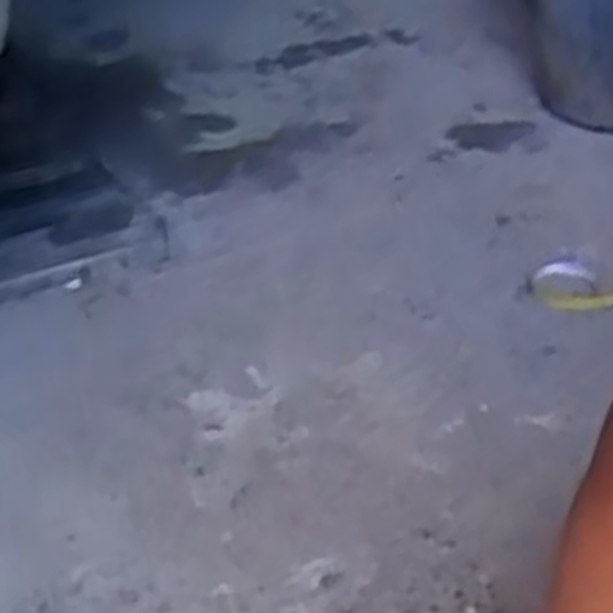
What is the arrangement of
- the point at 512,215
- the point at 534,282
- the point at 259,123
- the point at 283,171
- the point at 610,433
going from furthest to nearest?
the point at 259,123 → the point at 283,171 → the point at 512,215 → the point at 534,282 → the point at 610,433

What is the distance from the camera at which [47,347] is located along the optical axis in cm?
136.0

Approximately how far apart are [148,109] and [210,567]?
116.1 centimetres

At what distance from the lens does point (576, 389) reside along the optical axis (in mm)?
1228

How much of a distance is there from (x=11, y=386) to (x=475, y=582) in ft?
1.88

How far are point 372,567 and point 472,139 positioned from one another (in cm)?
93.0

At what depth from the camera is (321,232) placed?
5.147ft

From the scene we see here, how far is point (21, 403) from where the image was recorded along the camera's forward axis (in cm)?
127.4

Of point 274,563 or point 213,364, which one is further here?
point 213,364

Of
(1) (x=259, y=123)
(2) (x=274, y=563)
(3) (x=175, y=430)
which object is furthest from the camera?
(1) (x=259, y=123)

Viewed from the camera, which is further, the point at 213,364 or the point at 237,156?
the point at 237,156

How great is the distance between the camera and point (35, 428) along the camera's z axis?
4.044 ft

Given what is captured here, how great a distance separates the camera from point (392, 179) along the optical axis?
1697 mm

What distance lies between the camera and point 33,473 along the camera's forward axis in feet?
3.84

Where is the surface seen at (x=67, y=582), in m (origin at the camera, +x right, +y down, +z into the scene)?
(-0.211, 0.245, 1.050)

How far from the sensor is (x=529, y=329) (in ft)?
4.39

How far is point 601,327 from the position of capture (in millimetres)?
1305

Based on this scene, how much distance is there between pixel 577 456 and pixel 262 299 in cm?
45.8

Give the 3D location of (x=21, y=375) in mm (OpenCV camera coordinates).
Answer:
(-313, 77, 1312)

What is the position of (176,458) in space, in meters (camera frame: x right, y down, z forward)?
(-0.130, 0.153, 1.186)

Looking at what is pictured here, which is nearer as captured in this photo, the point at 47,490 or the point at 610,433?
the point at 610,433

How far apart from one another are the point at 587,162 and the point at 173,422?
766 millimetres

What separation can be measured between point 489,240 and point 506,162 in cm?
22.6
